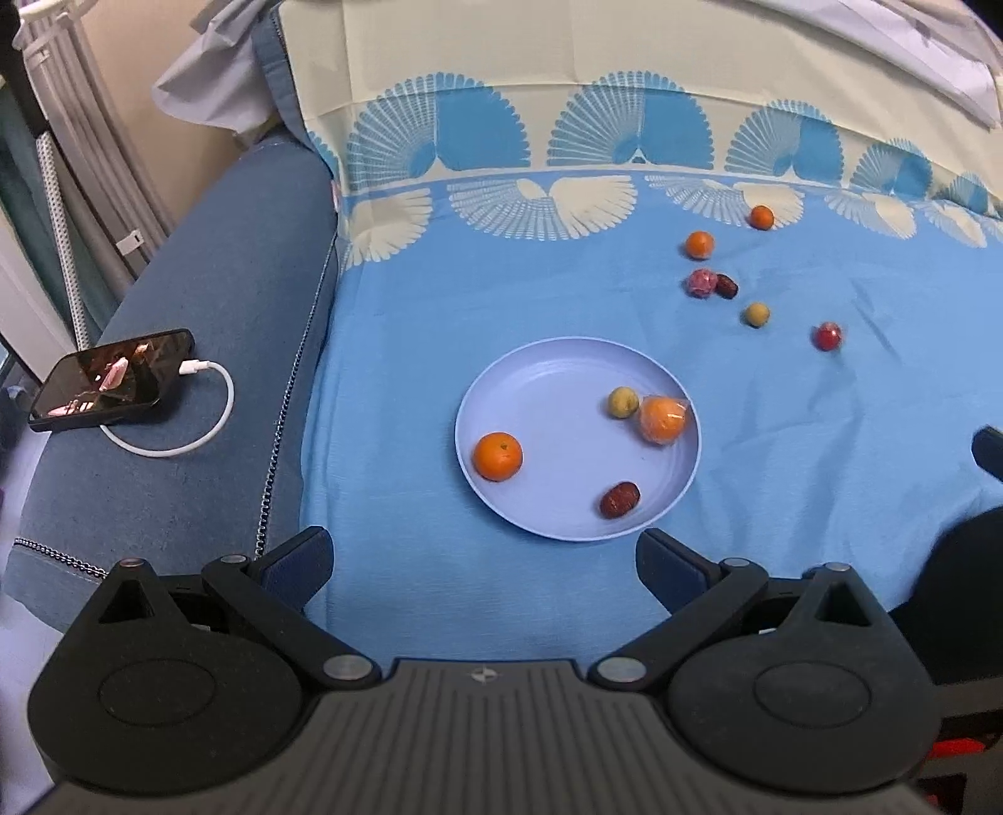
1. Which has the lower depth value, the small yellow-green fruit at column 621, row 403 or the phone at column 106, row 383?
I'd say the phone.
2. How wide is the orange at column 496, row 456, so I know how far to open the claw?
I'd say 1.5 inches.
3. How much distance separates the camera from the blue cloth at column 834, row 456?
Close to 12.9 inches.
